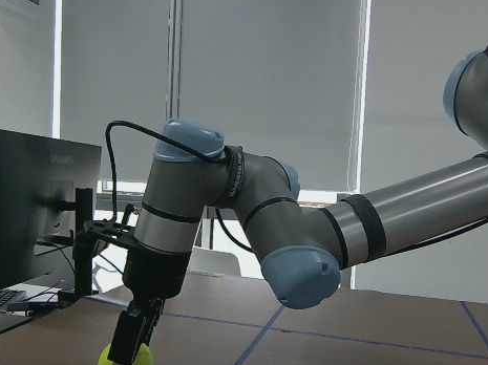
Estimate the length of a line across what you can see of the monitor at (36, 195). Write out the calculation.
Actual span ≈ 31.3 cm
Endpoints: (28, 280), (43, 136)
Span in pixels = √((43 − 28)² + (280 − 136)²) = 145 px
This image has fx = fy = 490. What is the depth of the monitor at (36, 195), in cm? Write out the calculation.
Depth = focal length × actual span / span in pixels = 490 × 31.3 / 145 = 105.8 cm
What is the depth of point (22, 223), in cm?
100.6
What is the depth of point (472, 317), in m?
1.057
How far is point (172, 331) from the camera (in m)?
0.860
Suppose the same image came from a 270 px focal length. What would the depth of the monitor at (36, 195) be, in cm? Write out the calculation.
Depth = focal length × actual span / span in pixels = 270 × 31.3 / 145 = 58.3 cm
